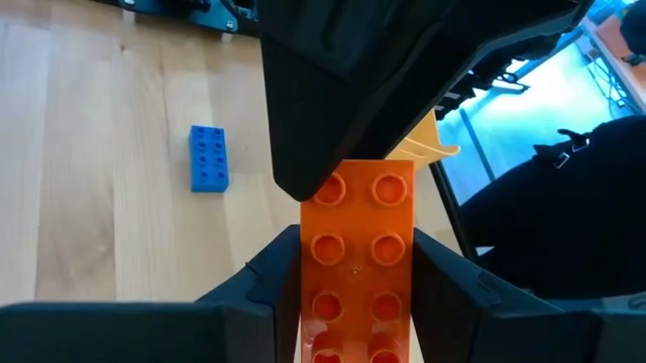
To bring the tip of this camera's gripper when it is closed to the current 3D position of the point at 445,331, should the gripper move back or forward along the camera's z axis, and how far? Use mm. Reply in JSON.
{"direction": "back", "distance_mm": 38}

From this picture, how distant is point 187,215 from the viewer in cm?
30.4

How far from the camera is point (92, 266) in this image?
0.824 feet

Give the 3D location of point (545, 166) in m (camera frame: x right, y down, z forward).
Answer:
(0.540, -0.044, 0.797)

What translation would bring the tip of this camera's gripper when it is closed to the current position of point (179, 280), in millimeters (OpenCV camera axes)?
(-136, 63, 168)

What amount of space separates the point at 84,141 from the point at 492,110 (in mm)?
2892

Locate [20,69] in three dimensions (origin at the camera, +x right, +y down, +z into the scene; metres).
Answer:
(-0.269, -0.102, 0.286)

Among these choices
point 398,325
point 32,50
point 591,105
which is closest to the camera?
point 398,325

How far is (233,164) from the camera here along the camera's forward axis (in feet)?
1.155

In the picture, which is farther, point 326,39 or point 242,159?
point 242,159

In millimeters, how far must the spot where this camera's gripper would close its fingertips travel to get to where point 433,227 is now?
394

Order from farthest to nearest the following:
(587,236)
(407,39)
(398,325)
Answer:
(587,236), (398,325), (407,39)

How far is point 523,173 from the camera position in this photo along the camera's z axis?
33.16 inches

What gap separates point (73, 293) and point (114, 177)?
9.9 cm

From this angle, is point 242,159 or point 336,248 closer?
point 336,248

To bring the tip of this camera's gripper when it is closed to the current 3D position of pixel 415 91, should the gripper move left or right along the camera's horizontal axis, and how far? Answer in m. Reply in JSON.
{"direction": "right", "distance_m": 0.019}

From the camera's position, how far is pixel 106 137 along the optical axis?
0.975 ft

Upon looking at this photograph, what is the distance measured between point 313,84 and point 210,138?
0.278 metres

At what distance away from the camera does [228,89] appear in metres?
0.391

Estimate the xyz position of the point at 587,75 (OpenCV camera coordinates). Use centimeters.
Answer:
(188.8, -79.2, 233.0)

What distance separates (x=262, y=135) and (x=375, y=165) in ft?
1.021

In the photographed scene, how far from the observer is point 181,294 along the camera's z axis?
0.274 m

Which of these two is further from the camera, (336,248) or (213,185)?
(213,185)

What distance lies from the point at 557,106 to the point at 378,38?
2.968m

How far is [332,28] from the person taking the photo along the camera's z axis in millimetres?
67

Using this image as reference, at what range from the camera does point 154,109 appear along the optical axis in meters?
0.333

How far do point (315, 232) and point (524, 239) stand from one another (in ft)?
2.828
